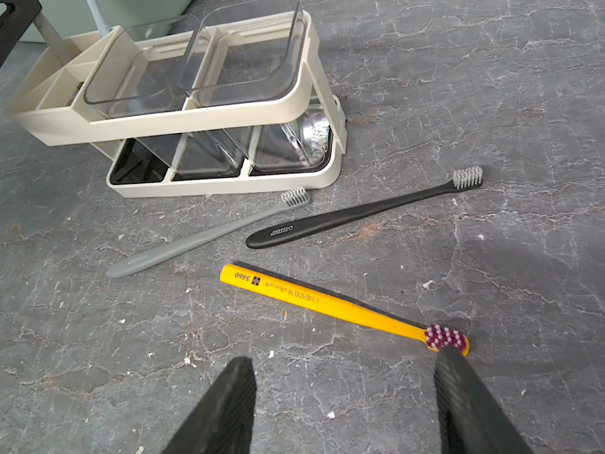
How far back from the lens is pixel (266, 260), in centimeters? Estimated at 28.4 cm.
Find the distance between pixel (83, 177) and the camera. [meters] Around 0.400 m.
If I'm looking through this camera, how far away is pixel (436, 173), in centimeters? Maybe 26.1 cm.
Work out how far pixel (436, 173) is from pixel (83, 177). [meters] Somewhere around 0.364 m.
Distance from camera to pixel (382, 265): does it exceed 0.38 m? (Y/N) N
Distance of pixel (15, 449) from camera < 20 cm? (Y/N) N
